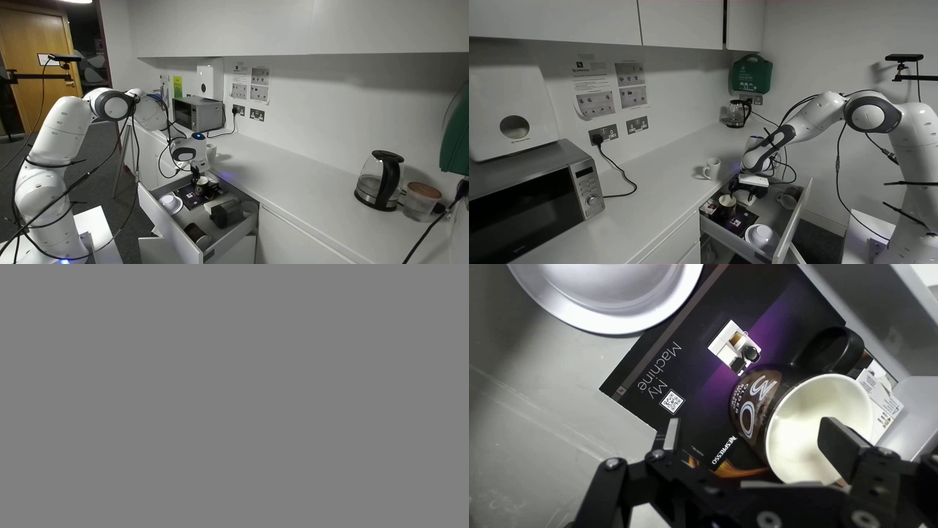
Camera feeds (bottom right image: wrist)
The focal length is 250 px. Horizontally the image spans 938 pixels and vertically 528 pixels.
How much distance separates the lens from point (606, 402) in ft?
0.784

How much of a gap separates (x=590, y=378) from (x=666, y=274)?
0.377ft

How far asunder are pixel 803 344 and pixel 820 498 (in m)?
0.210

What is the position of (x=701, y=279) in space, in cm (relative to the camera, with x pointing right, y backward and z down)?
(0.2, -22.8, -10.5)

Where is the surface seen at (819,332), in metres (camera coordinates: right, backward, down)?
(0.106, -0.222, -0.055)

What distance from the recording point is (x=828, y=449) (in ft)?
0.486

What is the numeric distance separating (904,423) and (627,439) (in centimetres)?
29.3

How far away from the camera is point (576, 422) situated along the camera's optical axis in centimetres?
23.8

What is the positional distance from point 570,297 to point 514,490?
18.9cm

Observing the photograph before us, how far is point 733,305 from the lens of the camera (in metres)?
0.239

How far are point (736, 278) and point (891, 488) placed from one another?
0.207m

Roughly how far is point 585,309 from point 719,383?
138mm

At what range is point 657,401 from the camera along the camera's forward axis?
247 millimetres

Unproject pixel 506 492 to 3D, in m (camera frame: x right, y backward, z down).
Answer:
(-0.185, -0.240, 0.093)

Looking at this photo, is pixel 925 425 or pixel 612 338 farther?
pixel 925 425

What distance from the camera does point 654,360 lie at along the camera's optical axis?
0.238m

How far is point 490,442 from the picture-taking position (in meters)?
0.227

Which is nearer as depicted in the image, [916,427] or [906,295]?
[906,295]

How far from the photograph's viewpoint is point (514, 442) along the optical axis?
231 mm

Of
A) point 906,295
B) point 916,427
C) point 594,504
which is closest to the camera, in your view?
point 594,504

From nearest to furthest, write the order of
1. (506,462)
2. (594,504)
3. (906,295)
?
(594,504) < (906,295) < (506,462)

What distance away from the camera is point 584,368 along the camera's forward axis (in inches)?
9.01
